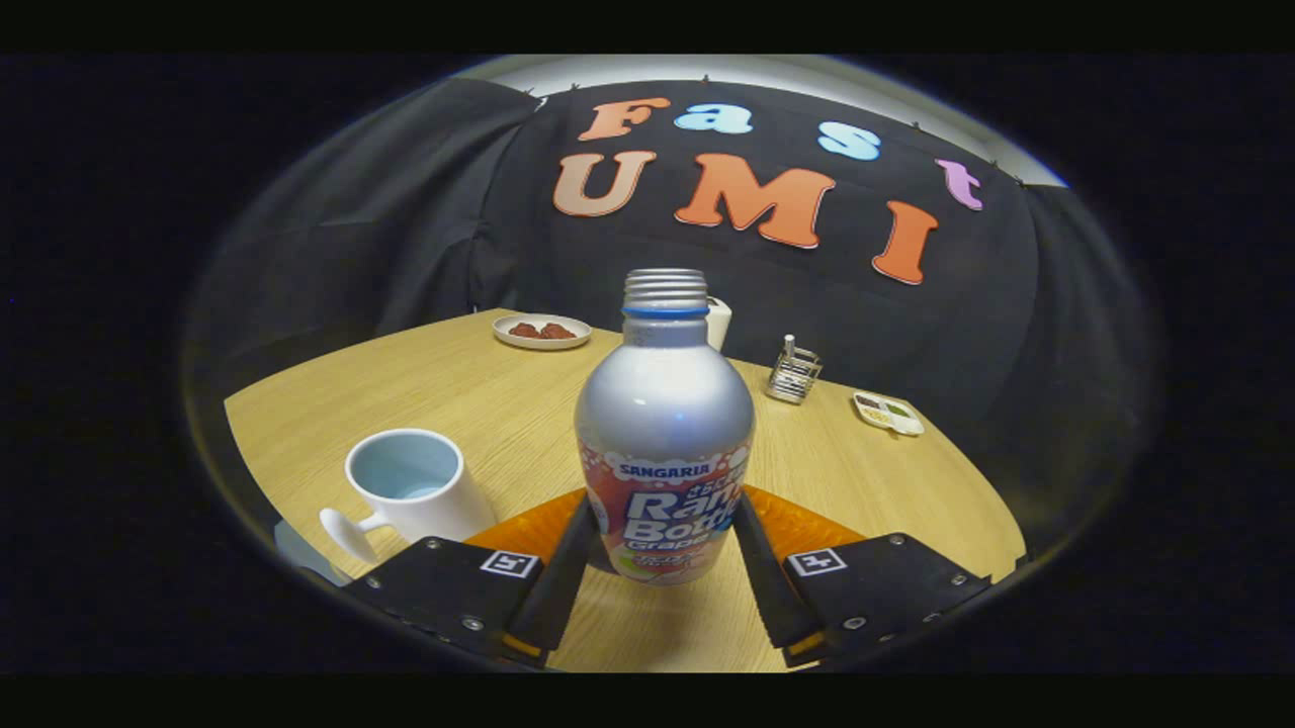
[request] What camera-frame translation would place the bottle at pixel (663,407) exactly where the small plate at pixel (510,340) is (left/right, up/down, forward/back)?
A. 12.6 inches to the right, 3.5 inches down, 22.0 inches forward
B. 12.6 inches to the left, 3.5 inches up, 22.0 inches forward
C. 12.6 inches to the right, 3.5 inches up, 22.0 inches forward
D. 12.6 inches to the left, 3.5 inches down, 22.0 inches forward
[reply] B
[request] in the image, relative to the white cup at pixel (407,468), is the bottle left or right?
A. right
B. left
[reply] A
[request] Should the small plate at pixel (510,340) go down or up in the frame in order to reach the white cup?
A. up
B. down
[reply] B
